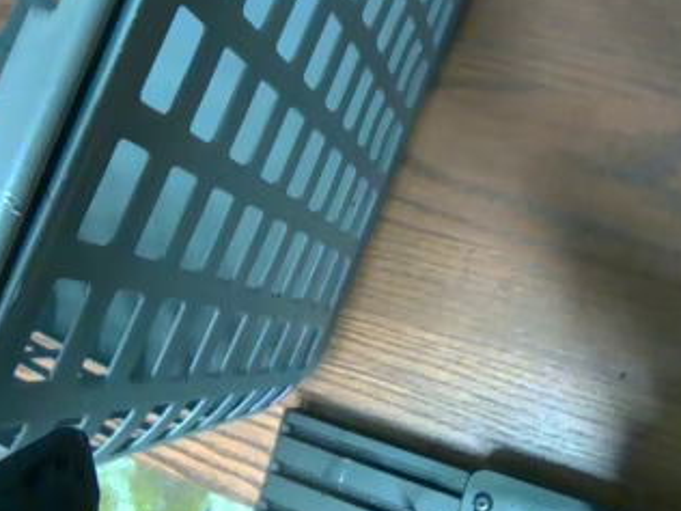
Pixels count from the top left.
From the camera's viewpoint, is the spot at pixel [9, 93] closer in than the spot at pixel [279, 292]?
yes
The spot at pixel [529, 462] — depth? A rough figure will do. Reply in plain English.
Close to 349 mm.
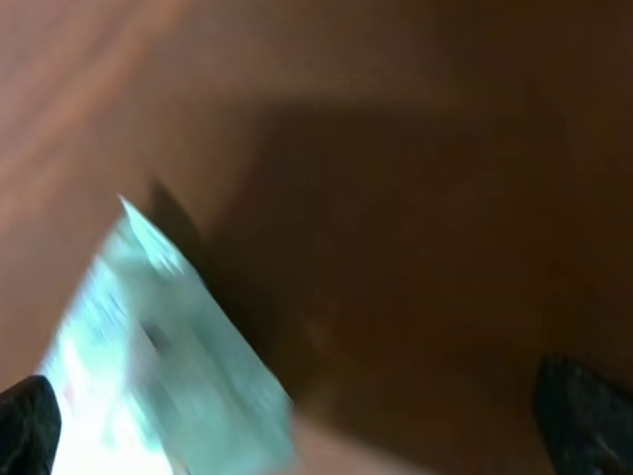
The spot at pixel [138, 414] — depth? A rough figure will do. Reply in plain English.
Close to 138 mm.
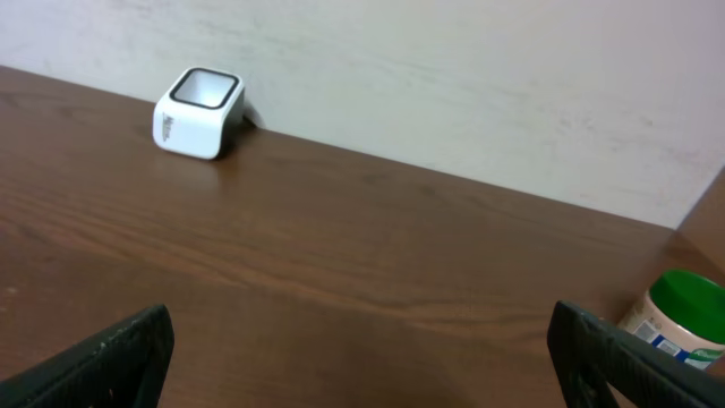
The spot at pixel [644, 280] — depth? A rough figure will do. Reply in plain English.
Close to 463 mm.
